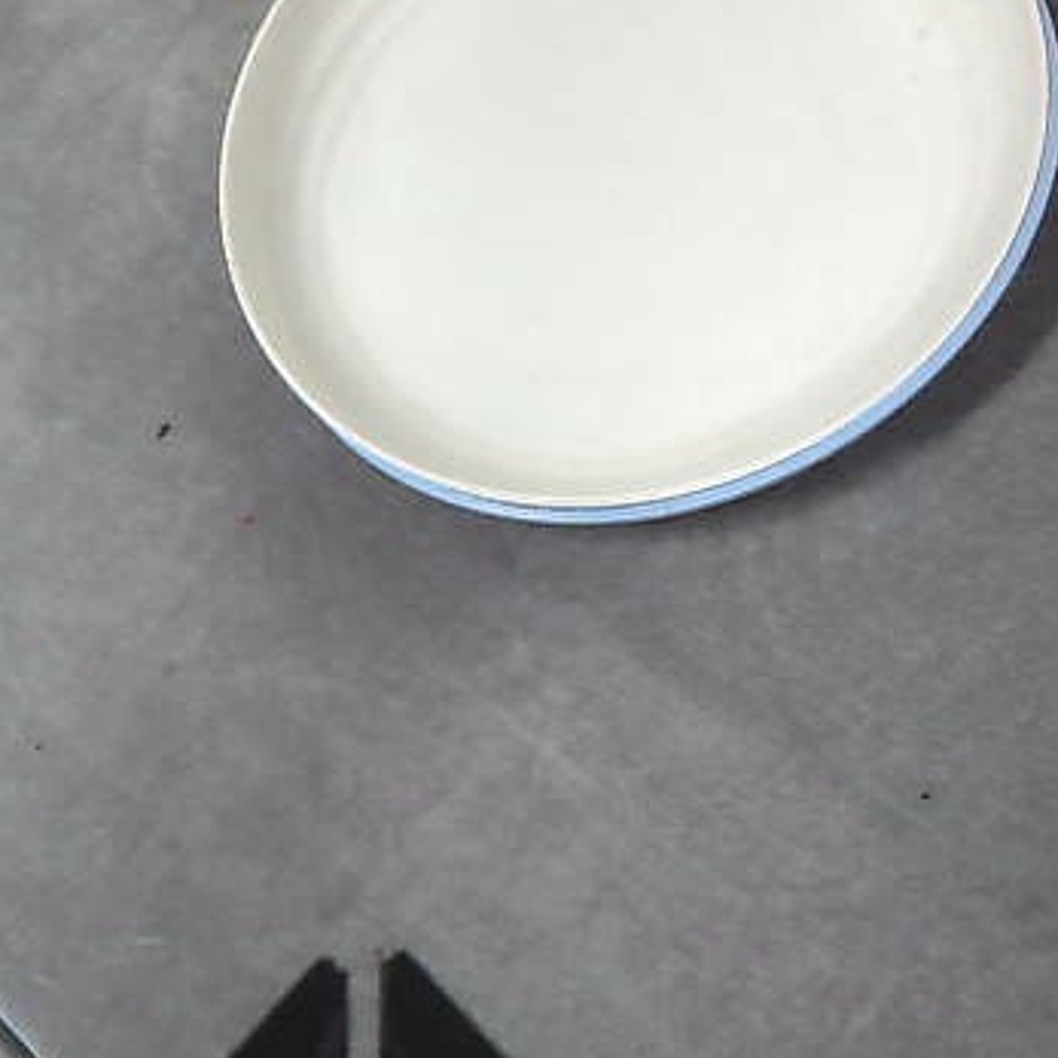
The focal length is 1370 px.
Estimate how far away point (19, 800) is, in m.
0.385
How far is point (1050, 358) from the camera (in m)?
0.318
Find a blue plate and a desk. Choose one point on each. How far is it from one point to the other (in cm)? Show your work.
Blue plate: at (1016, 233), depth ≈ 30.3 cm
Desk: at (638, 833), depth ≈ 32.2 cm
Offset across the image ≈ 15.6 cm
Depth offset = 32.2 - 30.3 = 1.9 cm
Distance = √(offset across the image² + depth offset²) = √(15.6² + 1.9²) = 15.7 cm
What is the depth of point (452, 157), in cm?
38.5
